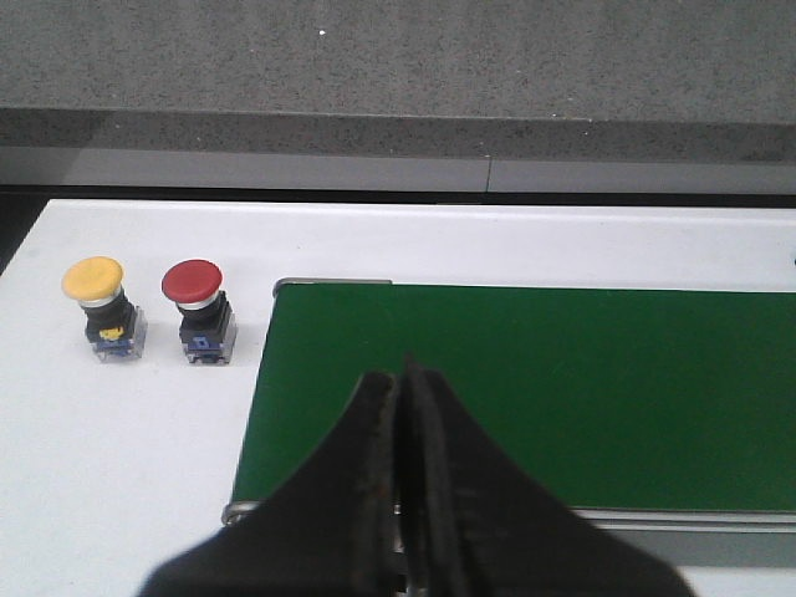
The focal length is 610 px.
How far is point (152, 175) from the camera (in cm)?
56.8
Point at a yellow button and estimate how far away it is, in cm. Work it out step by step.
Position in the image: (92, 279)
Endpoints: (62, 278), (121, 278)
Apparent span = 121 − 62 = 59 px
True span ≈ 3.7 cm
Distance = focal length × true span ÷ apparent span = 610 × 3.7 ÷ 59 = 38.3 cm
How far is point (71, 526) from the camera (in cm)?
36.4
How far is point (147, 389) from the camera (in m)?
0.432
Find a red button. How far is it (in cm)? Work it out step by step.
Position in the image: (192, 280)
Endpoints: (162, 281), (220, 281)
Apparent span = 220 − 162 = 58 px
True span ≈ 3.8 cm
Distance = focal length × true span ÷ apparent span = 610 × 3.8 ÷ 58 = 40.0 cm
